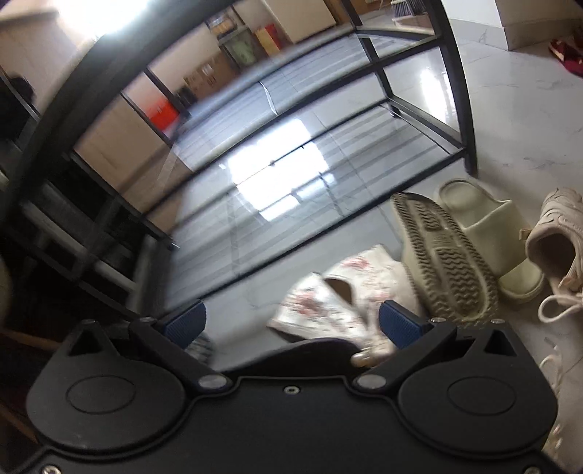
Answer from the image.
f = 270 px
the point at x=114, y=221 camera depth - 25.6 inches.
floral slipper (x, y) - x=328, y=306
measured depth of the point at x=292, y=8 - 68.5 inches.
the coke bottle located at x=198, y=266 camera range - Can't see any coke bottle.
